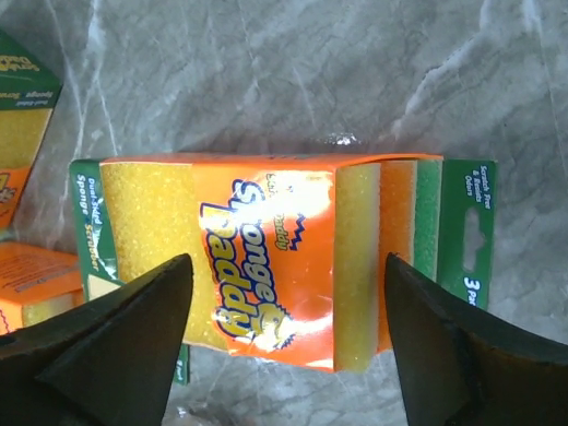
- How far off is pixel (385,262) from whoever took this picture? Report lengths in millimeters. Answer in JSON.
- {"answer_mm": 147}
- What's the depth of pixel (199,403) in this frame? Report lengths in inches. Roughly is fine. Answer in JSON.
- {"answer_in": 10}
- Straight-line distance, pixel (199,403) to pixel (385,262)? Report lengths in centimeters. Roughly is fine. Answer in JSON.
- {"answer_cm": 18}
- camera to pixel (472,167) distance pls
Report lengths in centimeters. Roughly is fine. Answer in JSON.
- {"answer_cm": 17}
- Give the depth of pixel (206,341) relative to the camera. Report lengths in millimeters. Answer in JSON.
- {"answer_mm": 163}
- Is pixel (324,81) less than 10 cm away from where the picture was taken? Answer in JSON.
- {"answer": false}
